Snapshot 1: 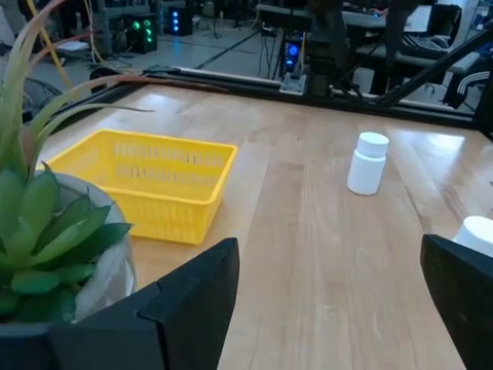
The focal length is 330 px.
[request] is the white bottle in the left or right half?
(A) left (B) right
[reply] (B)
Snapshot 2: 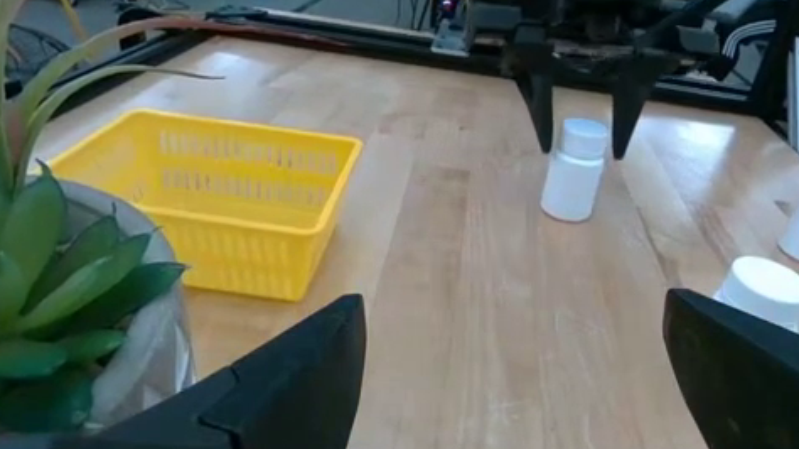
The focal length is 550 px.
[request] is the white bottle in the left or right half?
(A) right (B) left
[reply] (A)
